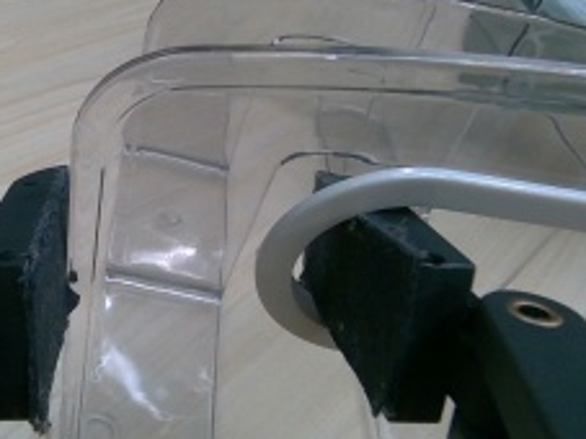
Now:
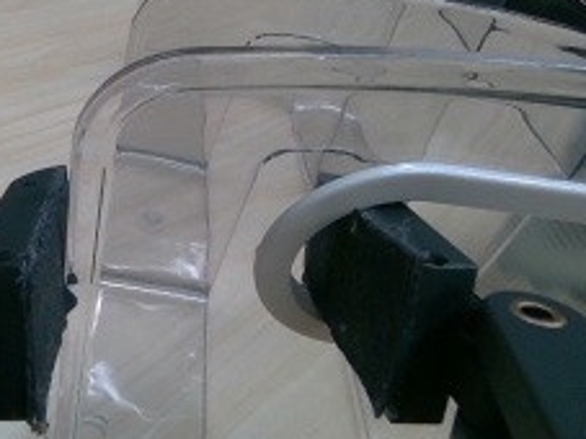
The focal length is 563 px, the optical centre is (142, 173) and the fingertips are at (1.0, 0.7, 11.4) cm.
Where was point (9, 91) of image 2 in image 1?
out of view
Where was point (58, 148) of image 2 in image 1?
[14, 144]
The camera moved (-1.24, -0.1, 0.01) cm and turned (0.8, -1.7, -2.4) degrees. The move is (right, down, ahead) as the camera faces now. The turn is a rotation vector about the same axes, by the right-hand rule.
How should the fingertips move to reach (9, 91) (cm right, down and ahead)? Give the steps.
Same point in image 1: out of view, so can't triangulate
Depth by eye ≈ 31.8 cm
Right of the camera = (x − centre x) × depth / focal length = (9 − 142) × 31.8 / 563 = -7.5 cm
Down from the camera = (y − centre y) × depth / focal length = (91 − 173) × 31.8 / 563 = -4.6 cm
From the fingertips = (right, down, depth) − fingertips = (-7.5, -4.6, 31.8) − (1.0, 0.7, 11.4) = (-8.5, -5.3, 20.4) cm
Is that point where the fingertips would close? no
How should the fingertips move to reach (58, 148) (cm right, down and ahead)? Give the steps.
Same point in image 1: (14, 144)
Lens distortion: small
With the camera's turn undone = (14, 144) rotated by (-0.8, 1.7, 2.4) degrees = (33, 147)
Disparity in x = 33 − 58 = -25 px
Pixels from centre = 33 − 142 = -109 px
Depth = (focal length × move right − pixels from centre × move ahead) / disparity = (563 × (-1.24) − (-109) × 0.01) / (-25) = (-698.12 − (-1.09)) / (-25) = -697.03 / (-25) = 27.9 cm
Right of the camera = (x − centre x) × depth / focal length = (58 − 142) × 27.9 / 563 = -4.2 cm
Down from the camera = (y − centre y) × depth / focal length = (148 − 173) × 27.9 / 563 = -1.2 cm
From the fingertips = (right, down, depth) − fingertips = (-4.2, -1.2, 27.9) − (1.0, 0.7, 11.4) = (-5.2, -1.9, 16.5) cm
Is that point where the fingertips would close? no
